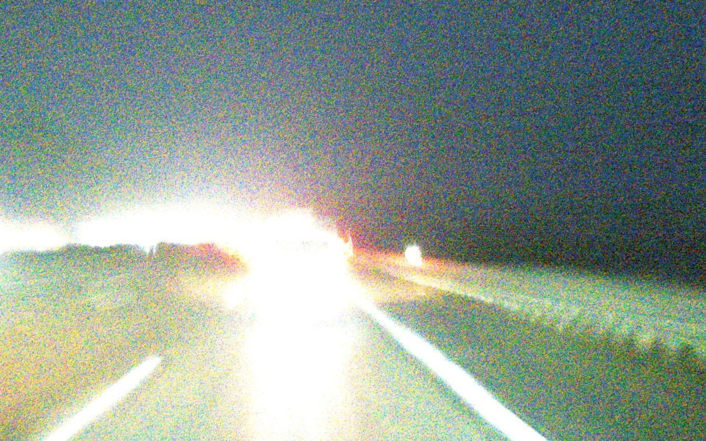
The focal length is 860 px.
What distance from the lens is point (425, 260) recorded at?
3861cm

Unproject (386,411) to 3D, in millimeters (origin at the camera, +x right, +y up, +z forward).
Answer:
(322, -1734, 8157)

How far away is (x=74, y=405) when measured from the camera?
796 cm

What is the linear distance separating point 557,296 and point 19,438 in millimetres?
13321

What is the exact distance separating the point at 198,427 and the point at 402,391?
8.91 feet

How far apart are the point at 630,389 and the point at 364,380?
306 cm

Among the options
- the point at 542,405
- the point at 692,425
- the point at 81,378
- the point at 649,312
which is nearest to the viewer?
the point at 692,425

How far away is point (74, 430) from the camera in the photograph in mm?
6973

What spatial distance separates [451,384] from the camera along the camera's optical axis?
9.99 meters

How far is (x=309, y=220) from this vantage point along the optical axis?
15.8 metres

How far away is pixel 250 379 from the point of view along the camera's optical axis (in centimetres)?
983

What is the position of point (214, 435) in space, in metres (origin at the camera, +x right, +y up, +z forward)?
(-1.16, -1.71, 7.08)

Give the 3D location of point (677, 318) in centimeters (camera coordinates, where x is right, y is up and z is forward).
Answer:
(455, -132, 1226)

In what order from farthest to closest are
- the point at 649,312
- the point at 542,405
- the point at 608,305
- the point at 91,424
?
1. the point at 608,305
2. the point at 649,312
3. the point at 542,405
4. the point at 91,424

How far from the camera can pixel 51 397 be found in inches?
332

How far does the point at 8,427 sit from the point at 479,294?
1977 centimetres

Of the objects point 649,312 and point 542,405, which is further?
point 649,312

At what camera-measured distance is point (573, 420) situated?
792 centimetres

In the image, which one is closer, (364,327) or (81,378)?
(81,378)

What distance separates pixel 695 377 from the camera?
11.0m

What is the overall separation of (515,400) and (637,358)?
5143 mm

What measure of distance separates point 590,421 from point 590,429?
1.04ft

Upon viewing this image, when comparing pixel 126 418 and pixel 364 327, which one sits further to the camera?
pixel 364 327
